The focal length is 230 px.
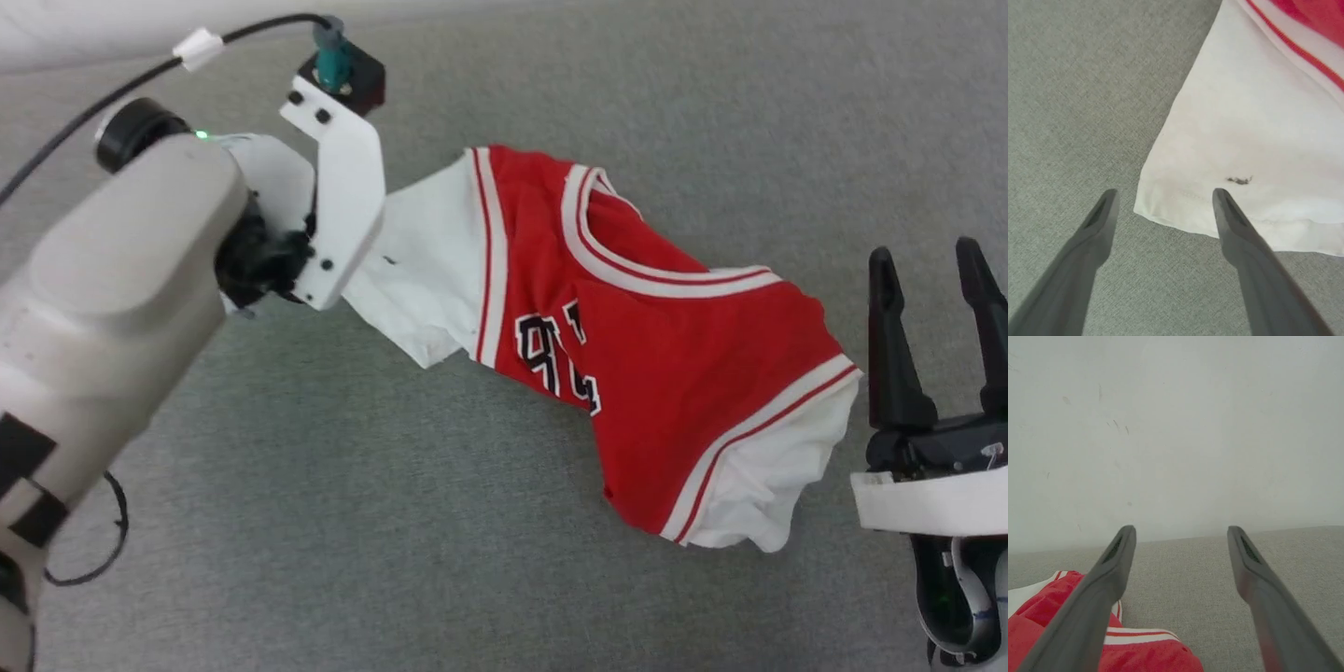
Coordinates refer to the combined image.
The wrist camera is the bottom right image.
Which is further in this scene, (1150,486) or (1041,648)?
(1150,486)

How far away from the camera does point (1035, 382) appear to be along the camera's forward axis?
0.400m

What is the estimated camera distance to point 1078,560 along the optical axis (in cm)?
39.7

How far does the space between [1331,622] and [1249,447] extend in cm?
31.8

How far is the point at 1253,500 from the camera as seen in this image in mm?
495

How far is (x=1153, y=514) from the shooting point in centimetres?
51.4

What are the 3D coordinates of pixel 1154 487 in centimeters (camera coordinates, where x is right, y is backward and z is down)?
(-4.7, -48.6, -3.5)

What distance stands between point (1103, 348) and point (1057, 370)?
9.0cm

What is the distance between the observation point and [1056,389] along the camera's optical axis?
0.405m

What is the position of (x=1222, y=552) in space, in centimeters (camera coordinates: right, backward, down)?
(7.6, -37.2, 7.8)

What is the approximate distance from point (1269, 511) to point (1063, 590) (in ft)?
1.378

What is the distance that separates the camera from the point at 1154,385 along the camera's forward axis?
40.0 centimetres

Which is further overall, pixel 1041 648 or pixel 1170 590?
pixel 1170 590

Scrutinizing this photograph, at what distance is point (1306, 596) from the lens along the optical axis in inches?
10.49

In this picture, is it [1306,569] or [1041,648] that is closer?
[1041,648]

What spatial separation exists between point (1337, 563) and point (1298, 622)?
32.8 centimetres

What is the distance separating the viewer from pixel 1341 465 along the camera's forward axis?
456 millimetres

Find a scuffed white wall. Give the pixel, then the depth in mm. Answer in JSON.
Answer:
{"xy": [1185, 428], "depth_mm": 432}

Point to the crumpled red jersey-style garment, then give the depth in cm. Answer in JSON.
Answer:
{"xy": [1009, 634], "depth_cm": 18.2}
